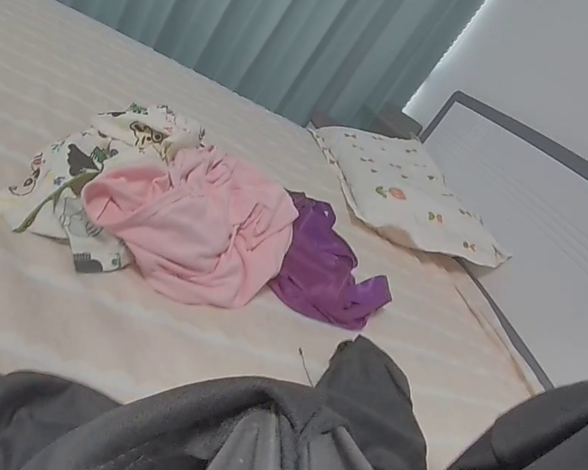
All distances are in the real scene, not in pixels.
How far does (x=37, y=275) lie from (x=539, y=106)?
1296 mm

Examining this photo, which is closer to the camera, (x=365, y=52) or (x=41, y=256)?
(x=41, y=256)

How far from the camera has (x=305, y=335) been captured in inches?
17.64

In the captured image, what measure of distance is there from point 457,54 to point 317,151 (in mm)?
895

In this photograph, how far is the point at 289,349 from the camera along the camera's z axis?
0.411 metres

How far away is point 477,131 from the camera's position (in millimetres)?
1204

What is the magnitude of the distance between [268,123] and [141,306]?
35.76 inches

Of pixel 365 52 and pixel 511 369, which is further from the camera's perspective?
pixel 365 52

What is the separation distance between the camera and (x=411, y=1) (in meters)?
1.457

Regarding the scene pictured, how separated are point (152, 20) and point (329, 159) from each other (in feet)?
3.121

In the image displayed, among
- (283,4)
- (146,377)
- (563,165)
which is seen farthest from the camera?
(283,4)

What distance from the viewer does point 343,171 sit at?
1.075m

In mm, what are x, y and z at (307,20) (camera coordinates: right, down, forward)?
(59, -892, 1459)

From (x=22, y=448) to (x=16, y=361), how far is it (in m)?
0.066

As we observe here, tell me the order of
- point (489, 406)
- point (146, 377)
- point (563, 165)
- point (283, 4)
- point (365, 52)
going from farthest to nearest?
point (365, 52) → point (283, 4) → point (563, 165) → point (489, 406) → point (146, 377)

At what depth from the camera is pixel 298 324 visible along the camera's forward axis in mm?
456

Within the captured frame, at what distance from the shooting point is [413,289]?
0.746 meters

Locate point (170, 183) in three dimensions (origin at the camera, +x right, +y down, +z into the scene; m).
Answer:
(-0.131, -0.055, 0.394)

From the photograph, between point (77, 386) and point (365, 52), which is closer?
point (77, 386)

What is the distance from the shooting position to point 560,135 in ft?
3.032

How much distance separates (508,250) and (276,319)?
76.5cm

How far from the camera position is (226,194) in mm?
464

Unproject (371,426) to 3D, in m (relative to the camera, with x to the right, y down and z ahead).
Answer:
(0.072, 0.179, 0.332)
